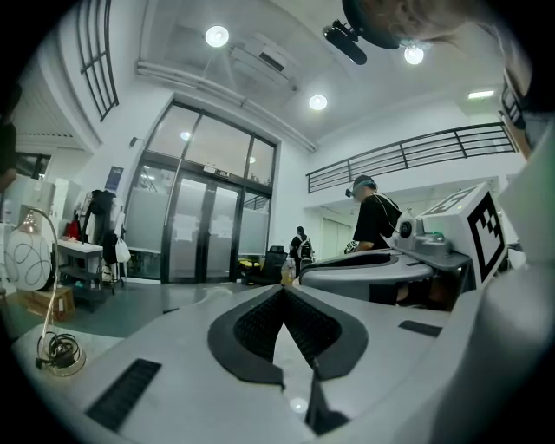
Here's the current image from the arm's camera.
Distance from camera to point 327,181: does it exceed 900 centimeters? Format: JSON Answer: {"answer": false}
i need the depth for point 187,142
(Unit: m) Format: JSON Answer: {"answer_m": 2.514}
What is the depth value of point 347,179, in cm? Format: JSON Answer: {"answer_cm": 341.3}
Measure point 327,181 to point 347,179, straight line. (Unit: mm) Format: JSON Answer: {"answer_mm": 666}
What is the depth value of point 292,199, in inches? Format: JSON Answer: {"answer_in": 161.5}
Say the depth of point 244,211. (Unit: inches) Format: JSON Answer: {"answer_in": 133.7}
